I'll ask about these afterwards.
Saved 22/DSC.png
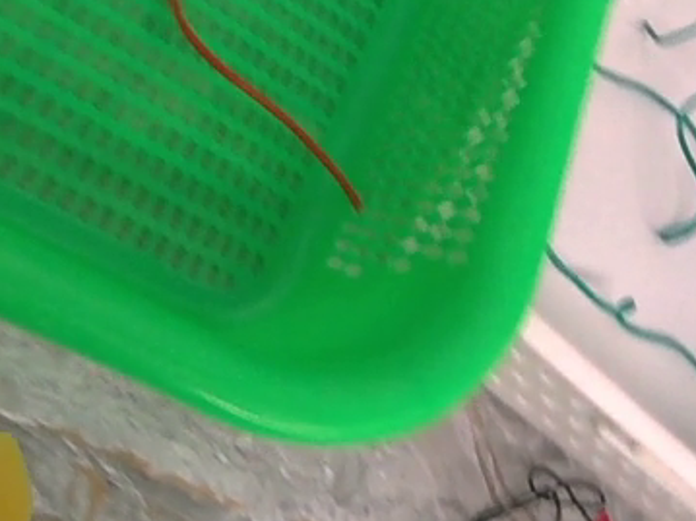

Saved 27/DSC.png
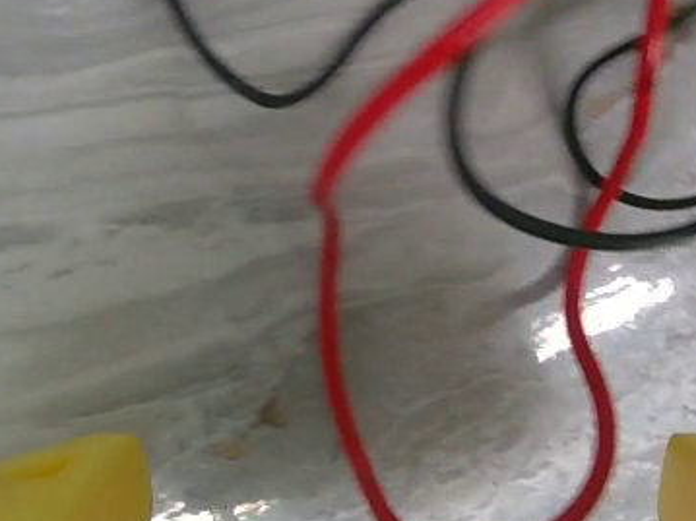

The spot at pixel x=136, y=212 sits 0.104 m from the camera.
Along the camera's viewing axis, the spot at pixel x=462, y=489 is 0.120 m out.
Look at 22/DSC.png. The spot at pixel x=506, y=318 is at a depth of 0.200 m.
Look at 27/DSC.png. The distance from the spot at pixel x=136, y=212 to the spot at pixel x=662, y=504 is 0.078 m.
